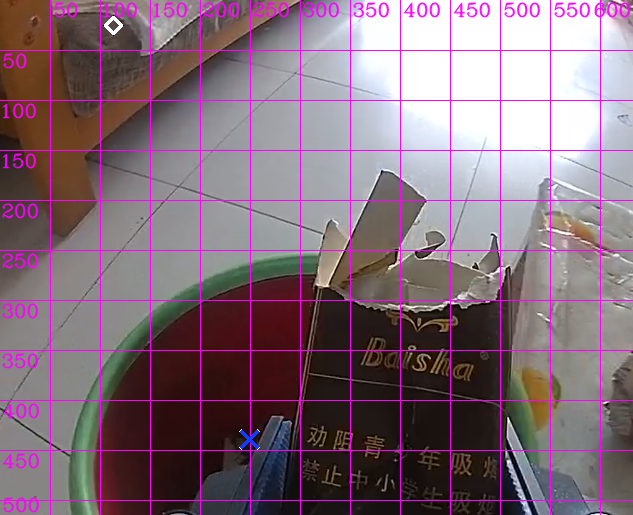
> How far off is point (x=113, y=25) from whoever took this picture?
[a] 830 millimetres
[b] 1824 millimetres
[a] 830 millimetres
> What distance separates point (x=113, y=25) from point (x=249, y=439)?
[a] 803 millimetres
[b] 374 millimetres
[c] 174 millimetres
[a] 803 millimetres
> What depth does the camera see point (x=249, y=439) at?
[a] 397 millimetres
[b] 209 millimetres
[a] 397 millimetres
